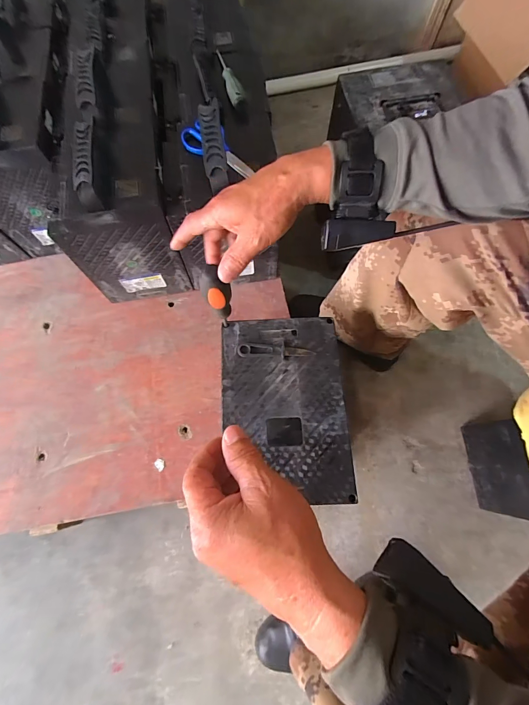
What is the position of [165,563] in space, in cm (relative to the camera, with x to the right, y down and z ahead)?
(-18.8, 39.3, 66.0)

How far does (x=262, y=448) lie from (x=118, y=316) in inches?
16.63

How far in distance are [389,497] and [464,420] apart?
22.8 cm

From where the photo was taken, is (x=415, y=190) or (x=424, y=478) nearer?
(x=415, y=190)

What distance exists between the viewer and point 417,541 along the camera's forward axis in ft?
2.27

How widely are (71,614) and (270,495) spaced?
0.66m

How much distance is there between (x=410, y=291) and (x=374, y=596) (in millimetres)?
324

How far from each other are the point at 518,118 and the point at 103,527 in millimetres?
841

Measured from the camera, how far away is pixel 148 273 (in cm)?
62.2

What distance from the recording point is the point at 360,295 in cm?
53.7

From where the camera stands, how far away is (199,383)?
0.66 meters

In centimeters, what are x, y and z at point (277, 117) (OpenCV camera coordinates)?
(3.5, -69.4, 97.0)

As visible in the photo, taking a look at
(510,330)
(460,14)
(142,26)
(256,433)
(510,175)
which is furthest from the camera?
(460,14)

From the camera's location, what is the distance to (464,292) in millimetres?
384

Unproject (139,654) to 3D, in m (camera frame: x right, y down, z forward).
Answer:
(-0.223, 0.531, 0.627)

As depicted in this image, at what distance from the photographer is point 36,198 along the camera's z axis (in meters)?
0.59

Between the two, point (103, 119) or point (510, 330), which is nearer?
point (510, 330)

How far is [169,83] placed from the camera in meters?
0.58

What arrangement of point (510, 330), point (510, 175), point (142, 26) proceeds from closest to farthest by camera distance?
point (510, 175) < point (510, 330) < point (142, 26)

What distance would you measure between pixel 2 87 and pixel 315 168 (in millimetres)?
614

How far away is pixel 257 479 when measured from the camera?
24.6 centimetres

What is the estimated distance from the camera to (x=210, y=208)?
1.100 ft

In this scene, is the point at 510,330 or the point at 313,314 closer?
the point at 510,330
